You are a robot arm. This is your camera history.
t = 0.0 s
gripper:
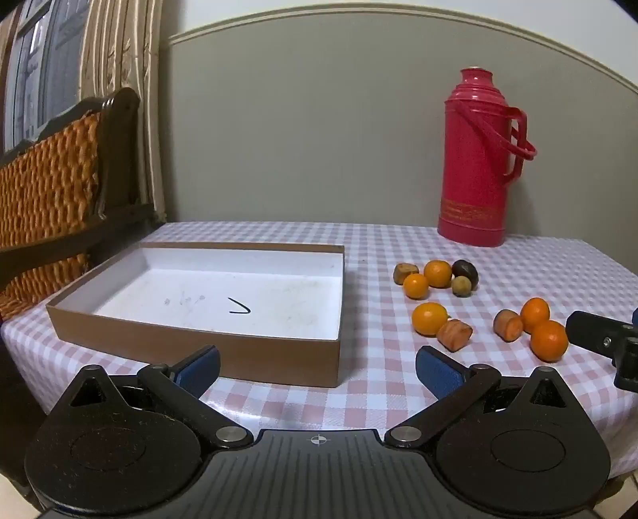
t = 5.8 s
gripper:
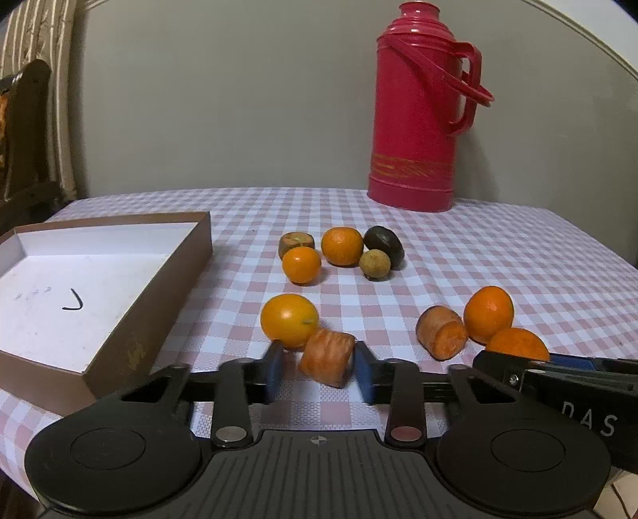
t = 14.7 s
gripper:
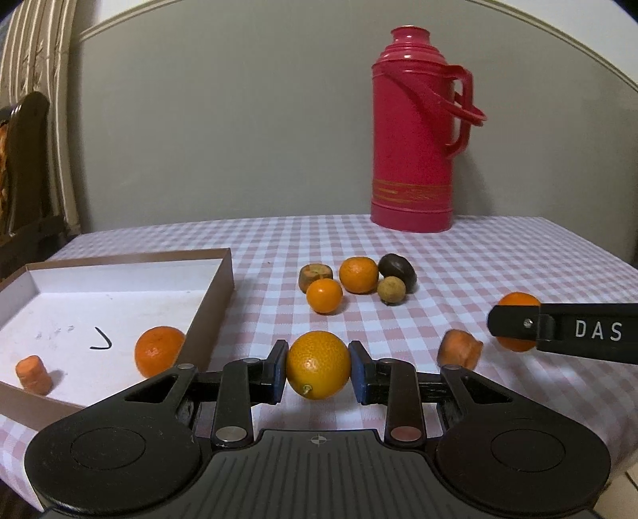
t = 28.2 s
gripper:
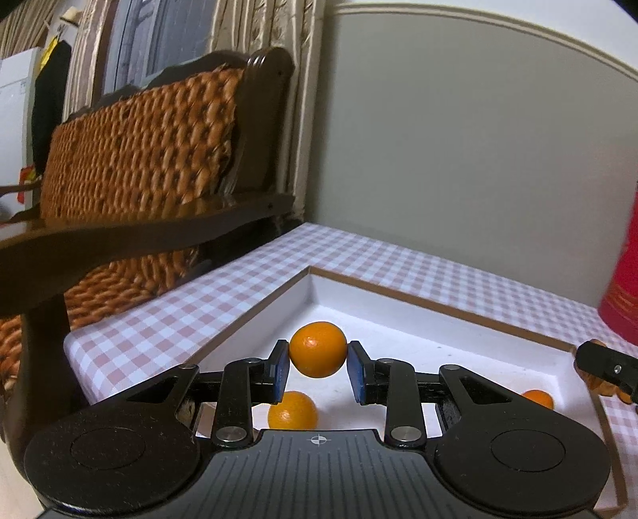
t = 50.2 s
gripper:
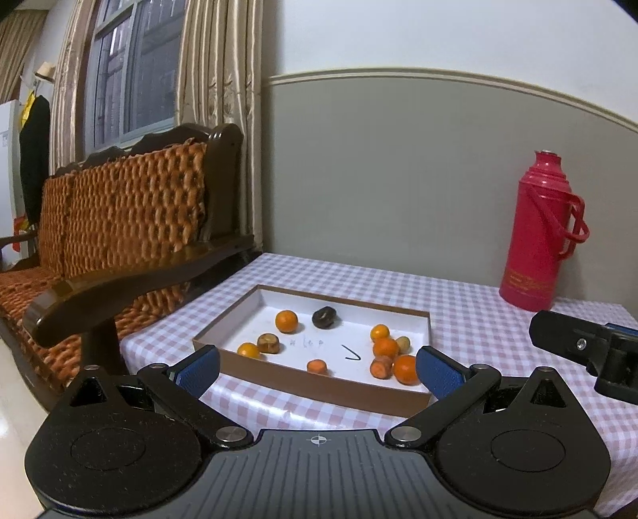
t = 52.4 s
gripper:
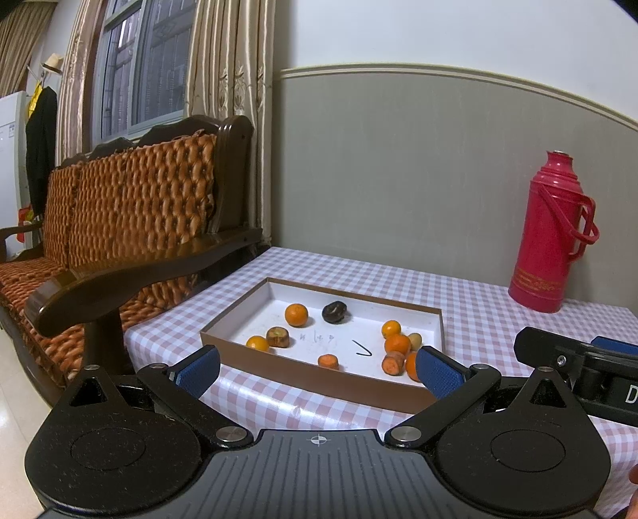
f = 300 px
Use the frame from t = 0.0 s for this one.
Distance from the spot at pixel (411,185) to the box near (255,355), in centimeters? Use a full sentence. As the crow flies, the box near (255,355) to the spot at pixel (411,185) is 56.7 centimetres.
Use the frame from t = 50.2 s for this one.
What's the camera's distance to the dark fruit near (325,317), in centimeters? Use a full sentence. The camera is separated from the dark fruit near (325,317) by 50.1 centimetres.
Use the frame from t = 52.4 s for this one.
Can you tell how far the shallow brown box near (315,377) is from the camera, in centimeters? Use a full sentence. The distance from the camera to the shallow brown box near (315,377) is 33.8 centimetres.
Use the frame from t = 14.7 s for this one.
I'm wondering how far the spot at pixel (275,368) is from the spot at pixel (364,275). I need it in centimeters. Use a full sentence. As the crow flies, the spot at pixel (364,275) to the spot at pixel (275,368) is 17.9 centimetres.
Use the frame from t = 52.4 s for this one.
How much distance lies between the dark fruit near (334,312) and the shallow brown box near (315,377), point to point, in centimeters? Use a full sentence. The segment joining the dark fruit near (334,312) and the shallow brown box near (315,377) has a length of 16.9 centimetres.
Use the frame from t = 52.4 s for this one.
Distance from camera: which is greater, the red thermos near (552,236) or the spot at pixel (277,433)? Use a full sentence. As for the red thermos near (552,236) and the spot at pixel (277,433), the farther away is the red thermos near (552,236).
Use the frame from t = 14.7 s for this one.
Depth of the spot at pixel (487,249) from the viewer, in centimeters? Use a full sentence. The depth of the spot at pixel (487,249) is 39.3 centimetres.
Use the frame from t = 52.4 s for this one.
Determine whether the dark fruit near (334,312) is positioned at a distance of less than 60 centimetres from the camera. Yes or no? Yes
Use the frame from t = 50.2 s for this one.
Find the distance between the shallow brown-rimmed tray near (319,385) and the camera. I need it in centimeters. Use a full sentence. From the lens, the shallow brown-rimmed tray near (319,385) is about 34.1 centimetres away.
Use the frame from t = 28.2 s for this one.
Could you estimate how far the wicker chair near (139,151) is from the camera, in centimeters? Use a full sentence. Looking through the camera, the wicker chair near (139,151) is about 61.7 centimetres away.
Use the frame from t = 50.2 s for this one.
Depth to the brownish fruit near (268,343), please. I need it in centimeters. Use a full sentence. From the lens, the brownish fruit near (268,343) is about 42.9 centimetres away.
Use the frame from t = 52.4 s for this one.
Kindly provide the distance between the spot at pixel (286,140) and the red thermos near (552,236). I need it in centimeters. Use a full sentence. The straight-line distance between the spot at pixel (286,140) and the red thermos near (552,236) is 74.8 centimetres.
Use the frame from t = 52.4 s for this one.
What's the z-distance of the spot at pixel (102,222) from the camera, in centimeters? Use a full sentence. Seen from the camera, the spot at pixel (102,222) lies at a depth of 93.4 centimetres.
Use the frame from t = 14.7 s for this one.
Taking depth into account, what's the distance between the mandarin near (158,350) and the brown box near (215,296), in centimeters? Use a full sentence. The distance of the mandarin near (158,350) from the brown box near (215,296) is about 7.5 centimetres.
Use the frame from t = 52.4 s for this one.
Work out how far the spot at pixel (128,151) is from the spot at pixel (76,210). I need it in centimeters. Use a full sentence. Taking depth into account, the spot at pixel (128,151) and the spot at pixel (76,210) are 47.6 centimetres apart.
